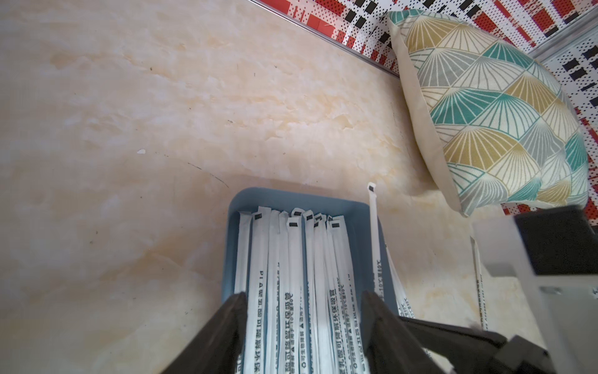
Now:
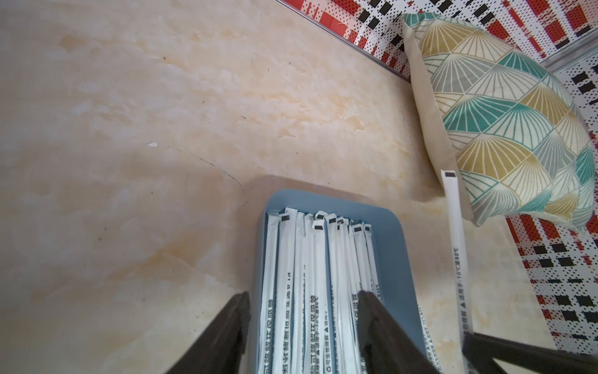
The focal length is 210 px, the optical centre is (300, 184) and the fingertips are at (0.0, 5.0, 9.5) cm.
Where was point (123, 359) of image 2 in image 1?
[116, 355]
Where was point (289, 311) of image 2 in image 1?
[261, 309]
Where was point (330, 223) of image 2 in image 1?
[308, 220]
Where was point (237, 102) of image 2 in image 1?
[223, 107]
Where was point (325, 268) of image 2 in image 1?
[301, 265]
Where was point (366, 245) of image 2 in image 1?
[343, 240]
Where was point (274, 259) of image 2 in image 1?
[246, 257]
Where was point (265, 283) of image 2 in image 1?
[237, 281]
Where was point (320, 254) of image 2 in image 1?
[295, 251]
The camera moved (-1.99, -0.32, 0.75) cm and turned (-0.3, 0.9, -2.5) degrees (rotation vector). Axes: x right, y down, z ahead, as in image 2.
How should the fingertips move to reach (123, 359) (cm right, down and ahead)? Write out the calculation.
Same point in image 1: (116, 355)
Lens distortion: small
With the camera's turn undone = (116, 355) rotated by (0.3, -0.9, 2.5) degrees = (103, 347)
Disparity in x = 103 - 123 = -20 px
Pixels from centre = 103 - 300 = -197 px
Depth = (focal length · move right - pixels from centre · move ahead) / disparity = (210 · (-1.99) - (-197) · 0.75) / (-20) = (-417.9 - (-147.75)) / (-20) = -270.15 / (-20) = 13.5 cm
Right of the camera ≈ -11.4 cm
Down from the camera ≈ 10.6 cm
From the fingertips = (right, down, depth) - fingertips = (-11.4, 10.6, 13.5) - (0.0, 5.0, 9.5) = (-11.4, 5.6, 4.0) cm
Is that point where the fingertips would close? no
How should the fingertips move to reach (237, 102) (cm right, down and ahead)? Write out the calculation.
Same point in image 1: (223, 107)
Lens distortion: small
With the camera's turn undone = (223, 107) rotated by (0.3, -0.9, 2.5) degrees = (223, 102)
Disparity in x = 223 - 237 = -14 px
Pixels from centre = 223 - 300 = -77 px
Depth = (focal length · move right - pixels from centre · move ahead) / disparity = (210 · (-1.99) - (-77) · 0.75) / (-14) = (-417.9 - (-57.75)) / (-14) = -360.15 / (-14) = 25.7 cm
Right of the camera ≈ -7.8 cm
Down from the camera ≈ -9.5 cm
From the fingertips = (right, down, depth) - fingertips = (-7.8, -9.5, 25.7) - (0.0, 5.0, 9.5) = (-7.8, -14.5, 16.2) cm
Is that point where the fingertips would close? no
